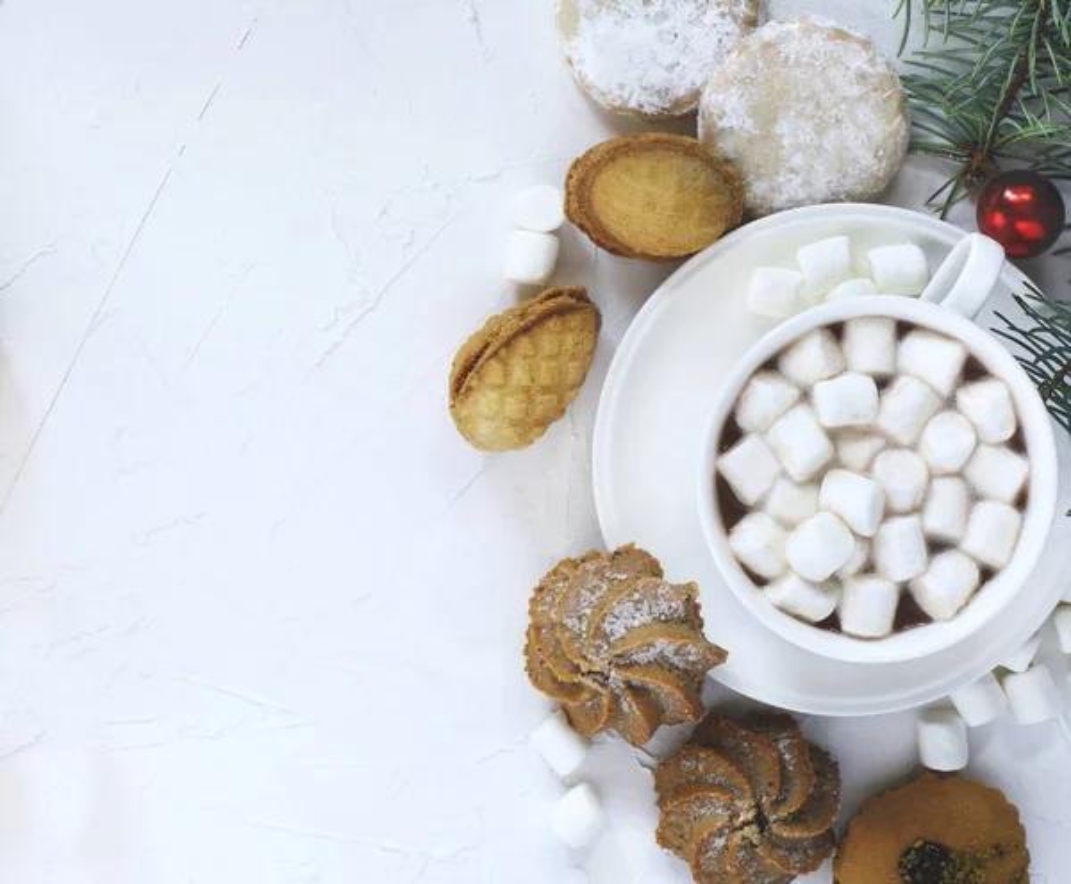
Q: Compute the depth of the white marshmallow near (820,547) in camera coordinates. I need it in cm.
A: The white marshmallow near (820,547) is at a depth of 49.9 cm.
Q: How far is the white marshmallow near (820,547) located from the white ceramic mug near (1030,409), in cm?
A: The white marshmallow near (820,547) and the white ceramic mug near (1030,409) sit about 6.8 cm from each other.
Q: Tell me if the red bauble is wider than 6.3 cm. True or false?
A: False.
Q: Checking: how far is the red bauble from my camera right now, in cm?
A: The depth of the red bauble is 53.2 cm.
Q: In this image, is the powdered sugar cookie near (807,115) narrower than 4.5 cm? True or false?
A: False.
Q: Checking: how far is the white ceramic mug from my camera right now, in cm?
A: The distance between the lens and the white ceramic mug is 49.3 cm.
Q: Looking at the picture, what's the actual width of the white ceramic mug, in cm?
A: The breadth of the white ceramic mug is about 9.7 cm.
